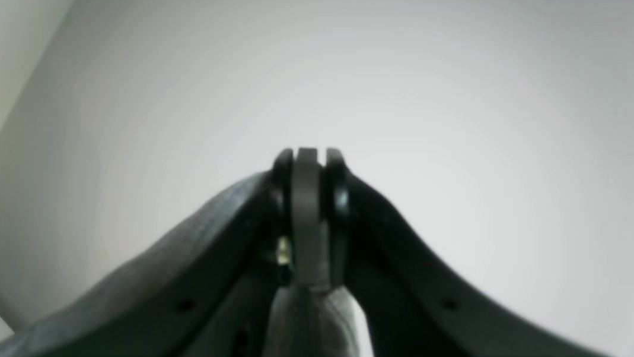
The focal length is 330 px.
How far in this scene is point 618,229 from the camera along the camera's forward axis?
51.0 cm

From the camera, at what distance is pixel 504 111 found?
557 mm

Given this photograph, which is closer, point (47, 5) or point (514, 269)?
point (514, 269)

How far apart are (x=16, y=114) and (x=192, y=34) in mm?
497

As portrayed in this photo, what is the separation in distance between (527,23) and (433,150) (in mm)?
263

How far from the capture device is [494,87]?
22.11 inches

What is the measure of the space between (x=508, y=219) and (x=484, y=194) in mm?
56

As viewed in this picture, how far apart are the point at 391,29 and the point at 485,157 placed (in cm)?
29.0

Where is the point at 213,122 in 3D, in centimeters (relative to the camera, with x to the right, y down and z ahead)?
(-21.6, -11.7, 68.3)

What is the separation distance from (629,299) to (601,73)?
0.365 m

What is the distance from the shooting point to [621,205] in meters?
0.511

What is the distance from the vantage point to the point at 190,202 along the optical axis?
0.676 m

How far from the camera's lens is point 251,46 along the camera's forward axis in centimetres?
68.3

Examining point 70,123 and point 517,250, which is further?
point 70,123

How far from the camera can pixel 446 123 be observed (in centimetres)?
57.7

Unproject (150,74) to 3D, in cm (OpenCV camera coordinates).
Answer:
(-36.8, -22.9, 72.5)

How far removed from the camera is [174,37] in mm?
723

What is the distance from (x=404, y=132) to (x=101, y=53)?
0.709 meters

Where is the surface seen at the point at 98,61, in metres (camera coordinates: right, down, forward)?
(-0.505, -0.270, 0.758)

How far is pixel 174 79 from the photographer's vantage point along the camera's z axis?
2.335 feet
